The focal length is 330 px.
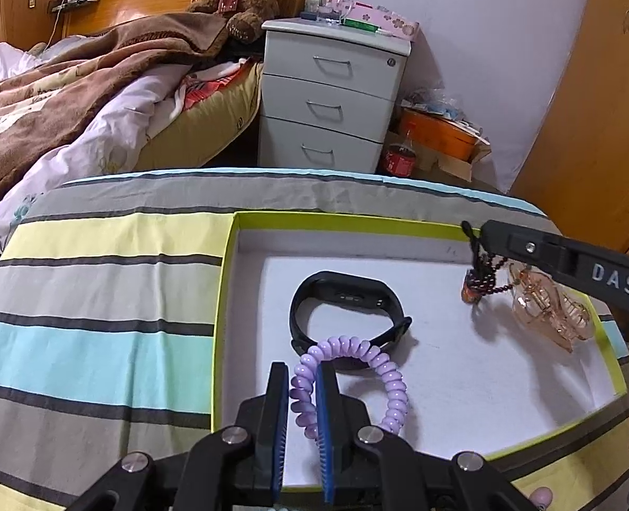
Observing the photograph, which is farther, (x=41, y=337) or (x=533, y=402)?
(x=533, y=402)

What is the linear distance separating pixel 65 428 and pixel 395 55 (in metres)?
0.912

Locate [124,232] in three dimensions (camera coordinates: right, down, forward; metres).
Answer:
(-0.137, -0.019, 0.207)

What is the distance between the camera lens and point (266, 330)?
0.561 ft

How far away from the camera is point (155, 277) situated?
0.606 ft

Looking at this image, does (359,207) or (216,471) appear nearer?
(216,471)

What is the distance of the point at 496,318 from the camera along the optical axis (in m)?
0.204

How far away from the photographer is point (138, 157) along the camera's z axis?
0.534 meters

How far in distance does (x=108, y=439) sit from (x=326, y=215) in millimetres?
176

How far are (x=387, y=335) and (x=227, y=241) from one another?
97 mm

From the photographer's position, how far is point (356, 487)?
0.061 m

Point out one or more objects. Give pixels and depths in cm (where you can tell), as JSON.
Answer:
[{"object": "black wristband", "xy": [342, 297], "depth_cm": 18.4}, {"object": "small bead", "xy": [539, 496]}, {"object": "bed", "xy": [14, 125]}, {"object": "green-rimmed white tray", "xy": [223, 294], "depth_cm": 15.0}, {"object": "dark bead bracelet", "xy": [482, 279]}, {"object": "purple spiral hair tie", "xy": [384, 373]}]

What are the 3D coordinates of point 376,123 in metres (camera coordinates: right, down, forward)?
(0.175, -0.375, 0.858)

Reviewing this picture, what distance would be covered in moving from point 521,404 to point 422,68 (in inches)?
49.50

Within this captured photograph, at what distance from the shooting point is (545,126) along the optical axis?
3.219ft

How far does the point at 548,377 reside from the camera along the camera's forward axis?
17.5 cm

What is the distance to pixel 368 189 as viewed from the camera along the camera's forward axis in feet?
0.934

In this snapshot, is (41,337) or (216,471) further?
(41,337)
